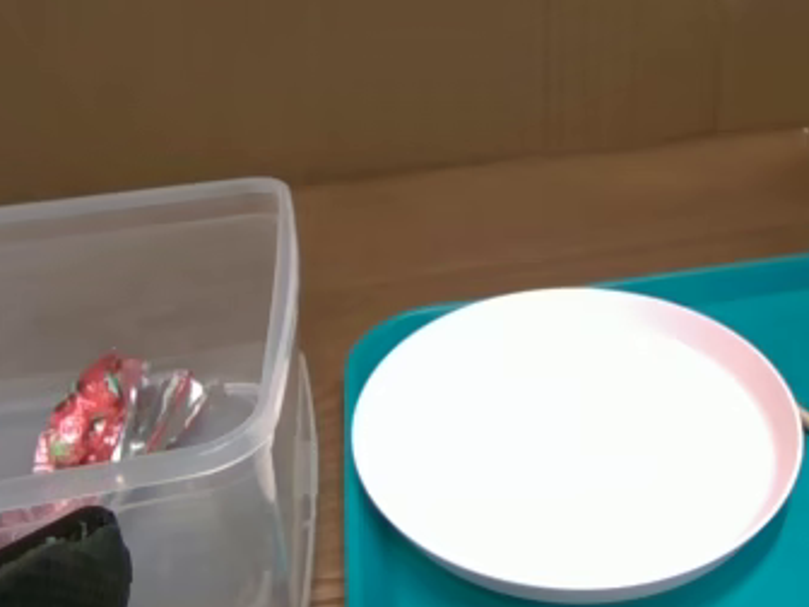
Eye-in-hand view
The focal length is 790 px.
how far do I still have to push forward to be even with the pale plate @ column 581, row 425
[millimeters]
approximately 211 millimeters
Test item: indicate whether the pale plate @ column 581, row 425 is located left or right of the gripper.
right
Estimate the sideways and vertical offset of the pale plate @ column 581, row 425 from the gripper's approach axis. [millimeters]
right 34 millimeters, down 140 millimeters
